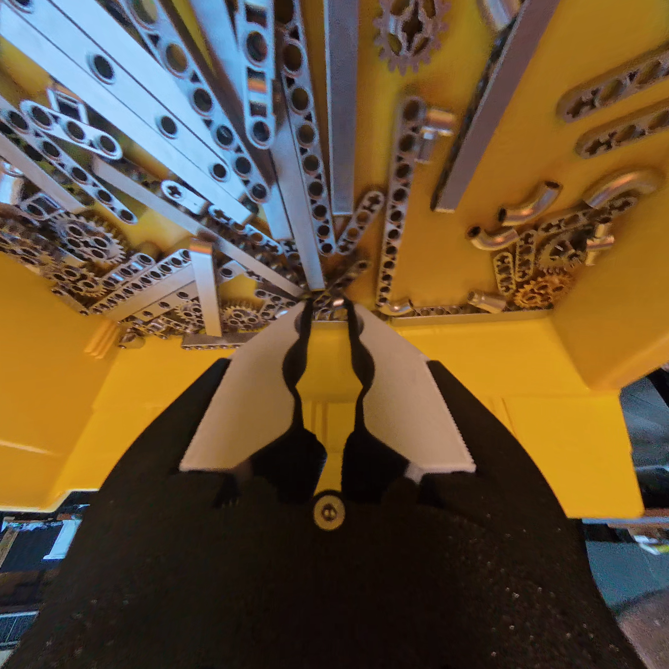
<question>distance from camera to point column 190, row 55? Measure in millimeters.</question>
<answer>Somewhere near 64 mm.</answer>
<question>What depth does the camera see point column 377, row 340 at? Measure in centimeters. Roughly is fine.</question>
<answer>11 cm.</answer>
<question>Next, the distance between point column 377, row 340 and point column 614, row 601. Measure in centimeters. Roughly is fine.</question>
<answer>Around 354 cm.</answer>
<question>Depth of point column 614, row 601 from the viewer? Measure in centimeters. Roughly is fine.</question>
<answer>Approximately 212 cm.</answer>
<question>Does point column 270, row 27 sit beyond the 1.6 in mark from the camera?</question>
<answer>Yes</answer>
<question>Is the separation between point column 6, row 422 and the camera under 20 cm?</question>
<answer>Yes</answer>
